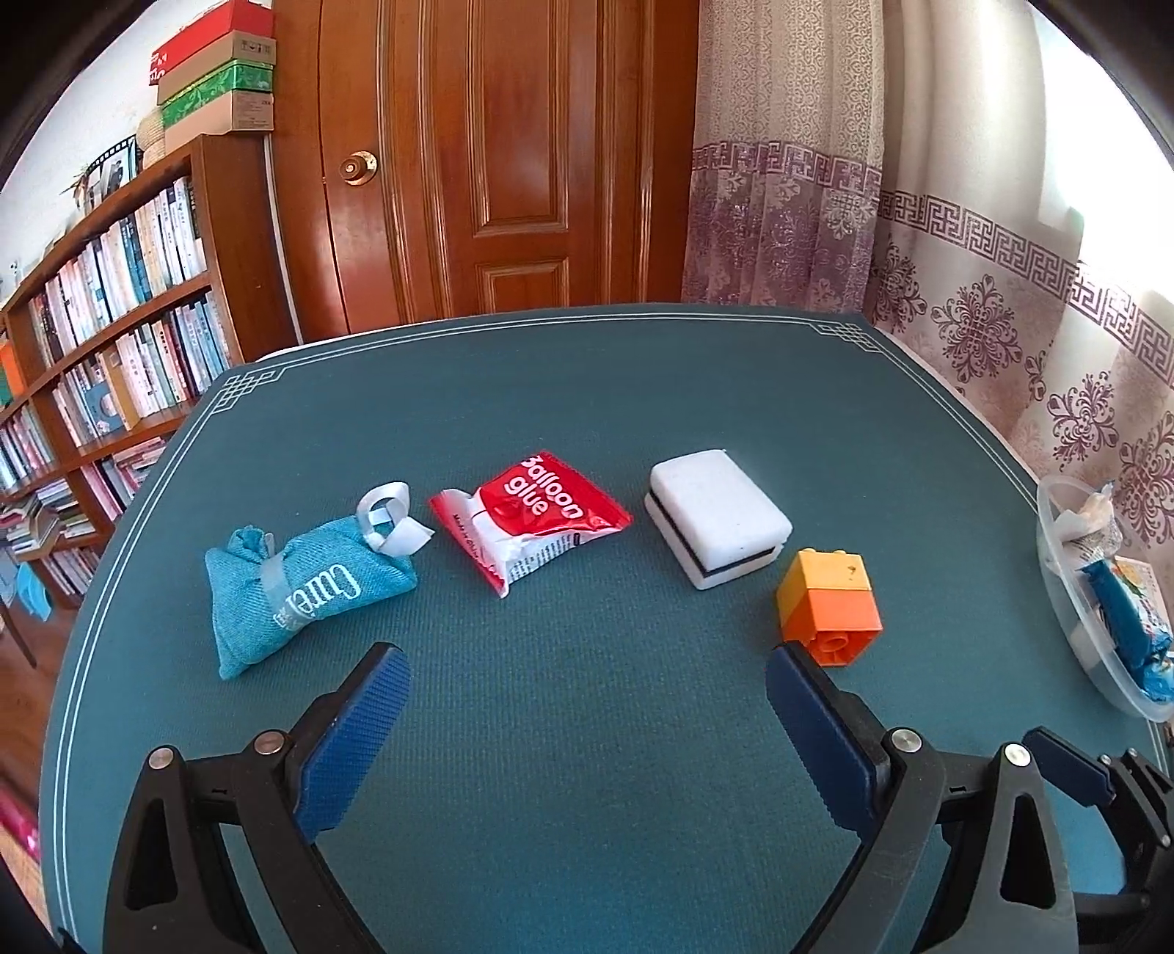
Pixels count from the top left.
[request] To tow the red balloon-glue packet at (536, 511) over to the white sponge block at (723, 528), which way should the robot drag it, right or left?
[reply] right
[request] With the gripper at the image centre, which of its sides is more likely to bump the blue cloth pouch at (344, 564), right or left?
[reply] left
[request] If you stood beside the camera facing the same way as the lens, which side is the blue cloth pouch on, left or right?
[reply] left
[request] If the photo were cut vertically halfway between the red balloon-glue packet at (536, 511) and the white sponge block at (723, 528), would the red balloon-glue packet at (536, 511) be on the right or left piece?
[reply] left
